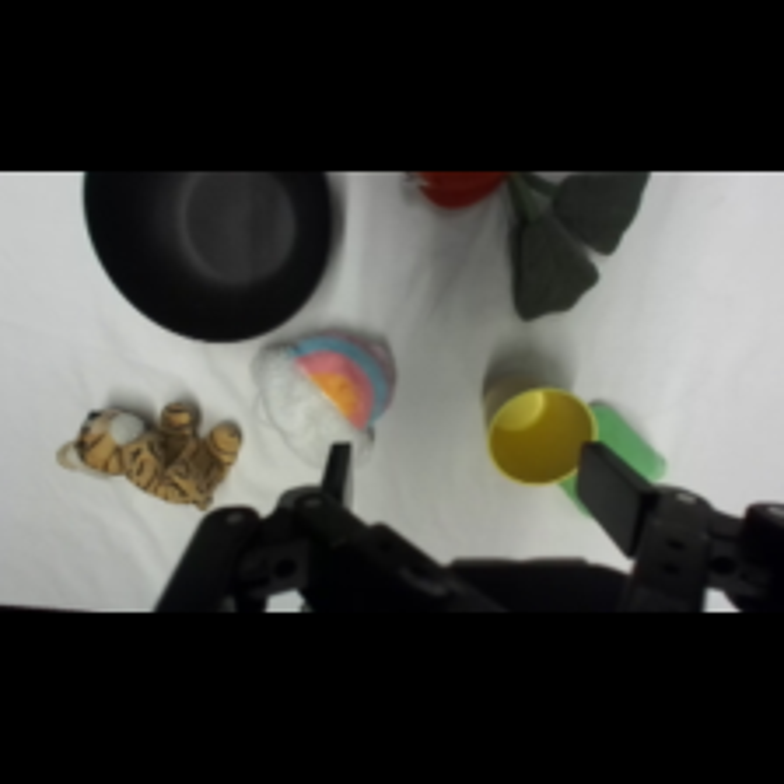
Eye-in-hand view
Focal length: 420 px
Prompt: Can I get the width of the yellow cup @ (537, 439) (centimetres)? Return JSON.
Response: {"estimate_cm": 9}

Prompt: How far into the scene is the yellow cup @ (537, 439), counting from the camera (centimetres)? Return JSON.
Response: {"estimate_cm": 37}

